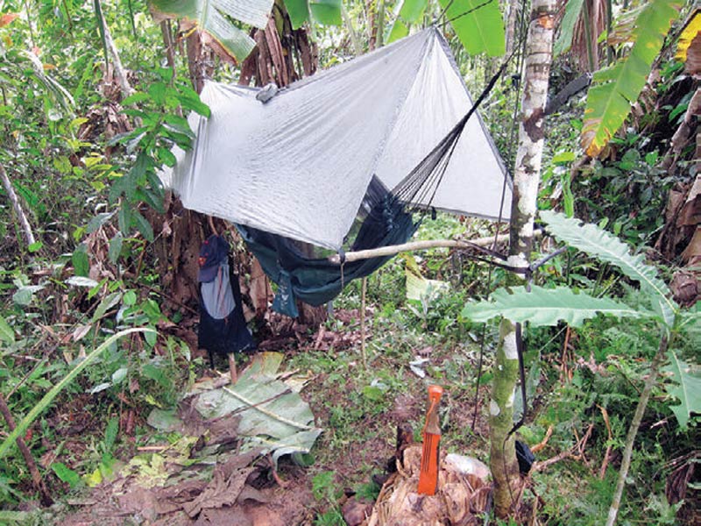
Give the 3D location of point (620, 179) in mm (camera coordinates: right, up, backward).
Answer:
(1480, 458, -2377)

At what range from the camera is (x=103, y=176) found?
2.35 meters

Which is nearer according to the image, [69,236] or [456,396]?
[456,396]

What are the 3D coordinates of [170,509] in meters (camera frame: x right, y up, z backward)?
(-0.65, -0.89, -1.57)

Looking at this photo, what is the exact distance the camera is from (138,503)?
63.8 inches

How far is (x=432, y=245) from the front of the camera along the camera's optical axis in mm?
1271

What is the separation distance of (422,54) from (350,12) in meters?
3.29

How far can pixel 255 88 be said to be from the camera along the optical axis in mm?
2312

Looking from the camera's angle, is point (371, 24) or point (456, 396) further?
point (371, 24)

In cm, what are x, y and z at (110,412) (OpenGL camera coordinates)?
(-114, -71, -207)

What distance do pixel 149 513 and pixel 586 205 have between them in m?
2.62

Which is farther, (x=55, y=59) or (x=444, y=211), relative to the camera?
(x=55, y=59)

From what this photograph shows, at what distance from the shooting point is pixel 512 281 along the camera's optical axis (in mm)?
1188

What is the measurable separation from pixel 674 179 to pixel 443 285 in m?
1.39

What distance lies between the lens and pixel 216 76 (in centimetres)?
342

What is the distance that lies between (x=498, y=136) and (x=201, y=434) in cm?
342

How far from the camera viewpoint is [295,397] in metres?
2.17

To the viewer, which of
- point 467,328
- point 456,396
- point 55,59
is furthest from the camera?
point 55,59

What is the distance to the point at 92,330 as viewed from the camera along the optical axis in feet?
7.64

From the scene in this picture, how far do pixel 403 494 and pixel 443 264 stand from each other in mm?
2255

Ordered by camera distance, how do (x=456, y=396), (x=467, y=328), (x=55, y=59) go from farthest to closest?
1. (x=55, y=59)
2. (x=467, y=328)
3. (x=456, y=396)

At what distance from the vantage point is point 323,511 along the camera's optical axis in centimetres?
156

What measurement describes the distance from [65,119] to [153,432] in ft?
6.36
